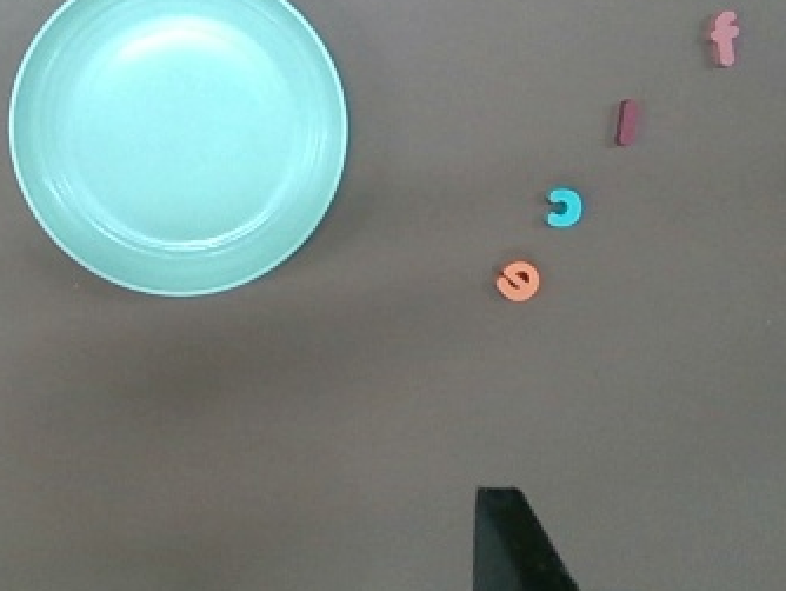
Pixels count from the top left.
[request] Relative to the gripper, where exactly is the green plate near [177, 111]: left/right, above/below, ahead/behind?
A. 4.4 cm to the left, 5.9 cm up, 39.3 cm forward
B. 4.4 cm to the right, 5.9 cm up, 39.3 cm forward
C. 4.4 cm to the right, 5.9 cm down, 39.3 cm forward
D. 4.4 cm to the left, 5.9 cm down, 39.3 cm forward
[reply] A. 4.4 cm to the left, 5.9 cm up, 39.3 cm forward
